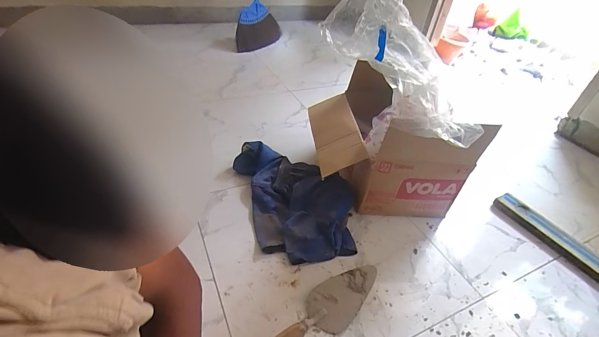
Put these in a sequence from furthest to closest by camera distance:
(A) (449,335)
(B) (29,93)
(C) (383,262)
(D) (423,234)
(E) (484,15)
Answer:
(E) (484,15) > (D) (423,234) > (C) (383,262) > (A) (449,335) > (B) (29,93)

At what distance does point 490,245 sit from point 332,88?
82.7 cm

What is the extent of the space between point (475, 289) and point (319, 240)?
0.34m

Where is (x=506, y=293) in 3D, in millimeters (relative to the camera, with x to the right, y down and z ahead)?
(440, 264, 653)

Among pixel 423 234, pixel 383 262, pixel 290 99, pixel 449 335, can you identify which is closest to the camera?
pixel 449 335

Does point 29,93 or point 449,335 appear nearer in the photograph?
point 29,93

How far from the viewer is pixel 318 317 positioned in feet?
1.87

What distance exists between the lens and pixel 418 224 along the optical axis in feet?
2.56

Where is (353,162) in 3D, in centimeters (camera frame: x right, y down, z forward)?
(12.4, -1.4, 71.6)

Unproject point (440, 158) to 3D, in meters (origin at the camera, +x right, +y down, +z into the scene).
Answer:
(0.305, -0.022, 0.665)

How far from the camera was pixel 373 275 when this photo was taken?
0.59 m

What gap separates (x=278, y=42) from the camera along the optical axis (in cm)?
164.0

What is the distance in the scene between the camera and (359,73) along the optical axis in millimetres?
838

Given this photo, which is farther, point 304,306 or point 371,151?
point 371,151

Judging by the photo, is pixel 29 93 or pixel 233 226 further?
pixel 233 226

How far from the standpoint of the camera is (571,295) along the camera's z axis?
65.5 cm

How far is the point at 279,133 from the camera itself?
1.01 m

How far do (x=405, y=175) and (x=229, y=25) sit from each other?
55.16 inches

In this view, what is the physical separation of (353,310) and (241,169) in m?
0.47

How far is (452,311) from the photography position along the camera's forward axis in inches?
23.98

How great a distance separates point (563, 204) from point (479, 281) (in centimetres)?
46.0

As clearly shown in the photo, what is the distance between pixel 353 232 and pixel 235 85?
0.81 metres

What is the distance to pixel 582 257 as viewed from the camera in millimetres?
717
